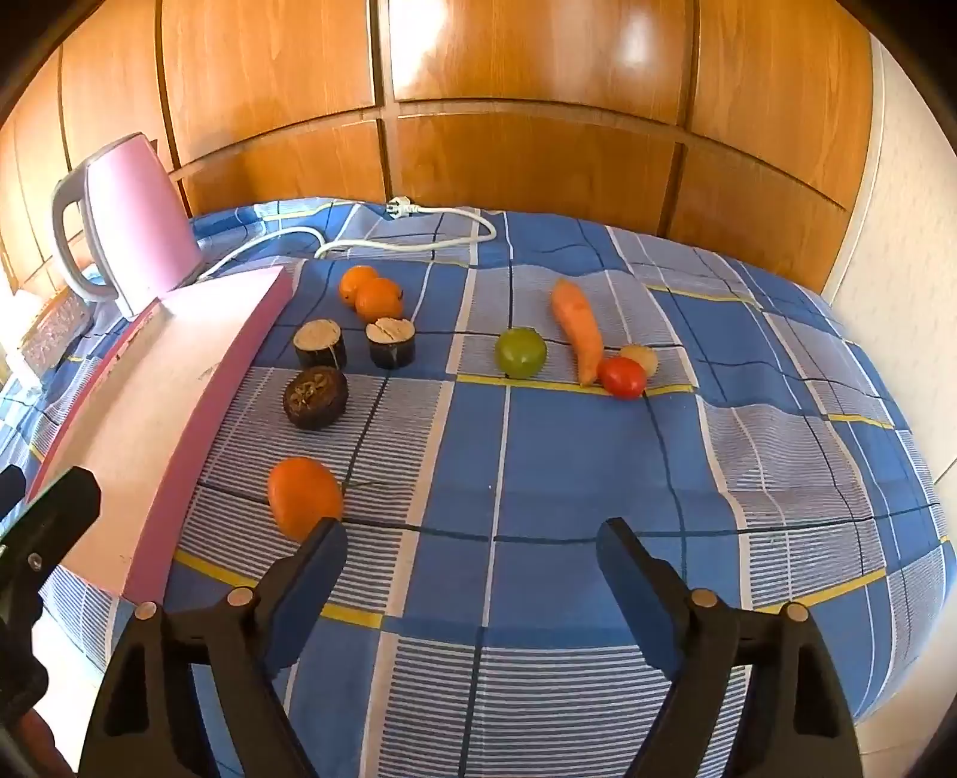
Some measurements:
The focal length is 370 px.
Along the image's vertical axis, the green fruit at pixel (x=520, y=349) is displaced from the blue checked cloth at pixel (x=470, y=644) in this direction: up.
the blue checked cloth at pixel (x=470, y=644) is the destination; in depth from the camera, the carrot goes closer
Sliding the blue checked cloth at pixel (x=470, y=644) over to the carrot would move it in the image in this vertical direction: up.
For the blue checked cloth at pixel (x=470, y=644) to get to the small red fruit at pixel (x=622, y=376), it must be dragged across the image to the right.
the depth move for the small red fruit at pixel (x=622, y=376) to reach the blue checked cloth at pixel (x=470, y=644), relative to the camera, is closer
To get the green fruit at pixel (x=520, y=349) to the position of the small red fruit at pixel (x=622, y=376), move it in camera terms 65mm to the right, 16mm down and 7mm back.
